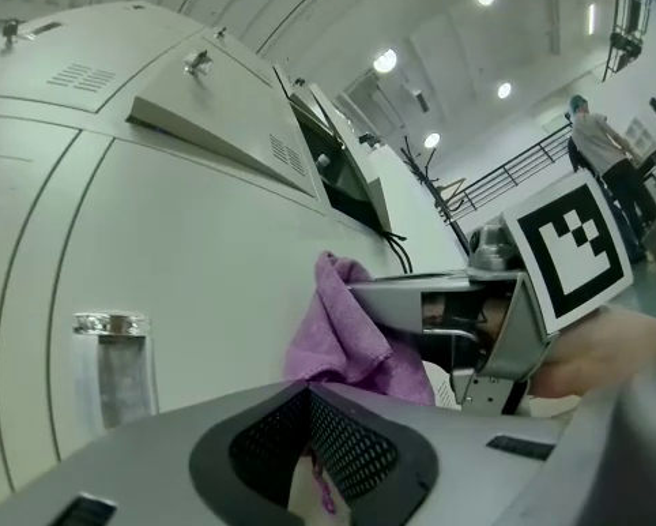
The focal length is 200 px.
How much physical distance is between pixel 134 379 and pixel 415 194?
67.2 cm

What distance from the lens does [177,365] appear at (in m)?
0.088

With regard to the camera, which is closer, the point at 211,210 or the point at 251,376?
the point at 251,376

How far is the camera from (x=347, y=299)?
0.147 metres

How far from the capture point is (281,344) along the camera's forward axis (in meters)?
0.147

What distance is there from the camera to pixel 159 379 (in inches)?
3.07

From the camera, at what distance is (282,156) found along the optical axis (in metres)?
0.282

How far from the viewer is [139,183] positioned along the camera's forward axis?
114 millimetres

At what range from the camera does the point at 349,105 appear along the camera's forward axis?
3504 millimetres

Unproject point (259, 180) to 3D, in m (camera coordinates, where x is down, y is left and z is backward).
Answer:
(-0.097, 0.079, -0.224)

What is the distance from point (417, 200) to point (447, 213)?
35.90 inches

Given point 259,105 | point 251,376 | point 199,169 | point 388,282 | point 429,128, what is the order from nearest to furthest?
point 251,376
point 388,282
point 199,169
point 259,105
point 429,128

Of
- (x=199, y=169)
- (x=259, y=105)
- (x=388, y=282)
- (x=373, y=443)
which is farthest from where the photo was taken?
(x=259, y=105)

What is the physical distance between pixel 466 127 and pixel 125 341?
21.011 ft

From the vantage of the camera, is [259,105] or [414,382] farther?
[259,105]

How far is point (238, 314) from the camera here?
0.133 meters

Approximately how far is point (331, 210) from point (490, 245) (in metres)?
0.240

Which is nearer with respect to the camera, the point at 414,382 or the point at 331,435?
the point at 331,435

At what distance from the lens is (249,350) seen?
0.413 feet

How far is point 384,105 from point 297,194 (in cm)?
504.6

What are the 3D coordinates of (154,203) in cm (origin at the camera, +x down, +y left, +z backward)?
(-4.5, 12.5, -11.8)

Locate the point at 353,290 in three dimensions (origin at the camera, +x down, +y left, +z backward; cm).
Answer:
(2.1, -1.9, -15.4)

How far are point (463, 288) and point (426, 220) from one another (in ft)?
1.680
